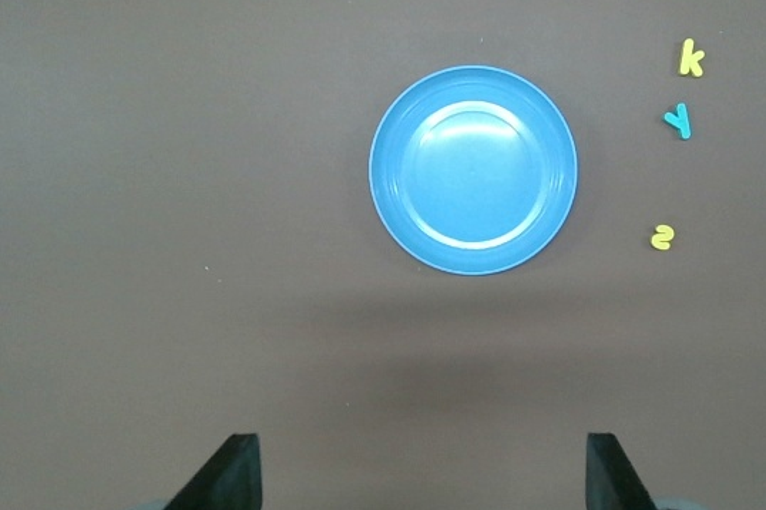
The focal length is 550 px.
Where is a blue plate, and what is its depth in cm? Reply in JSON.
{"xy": [473, 153], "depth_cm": 53.9}
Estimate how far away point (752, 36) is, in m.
0.531
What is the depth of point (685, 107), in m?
0.536
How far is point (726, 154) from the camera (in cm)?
54.3
